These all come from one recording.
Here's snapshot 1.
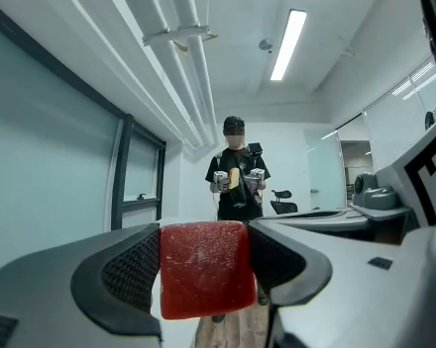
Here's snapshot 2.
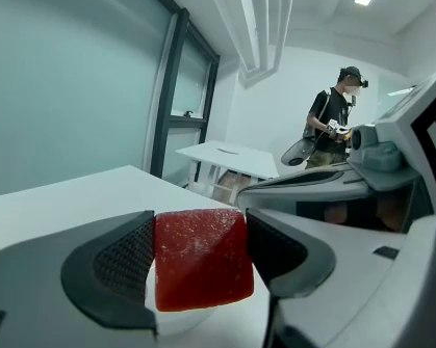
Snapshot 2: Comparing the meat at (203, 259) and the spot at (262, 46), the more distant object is the spot at (262, 46).
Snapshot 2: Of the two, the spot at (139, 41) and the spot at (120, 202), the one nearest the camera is the spot at (120, 202).
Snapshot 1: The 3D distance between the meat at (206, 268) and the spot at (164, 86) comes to 1.41 metres.
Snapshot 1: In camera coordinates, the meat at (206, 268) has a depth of 0.11 metres.
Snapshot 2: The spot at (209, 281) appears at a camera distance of 0.09 metres.
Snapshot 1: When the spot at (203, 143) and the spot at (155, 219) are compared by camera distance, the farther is the spot at (203, 143).
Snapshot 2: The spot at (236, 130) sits 2.72 metres from the camera.
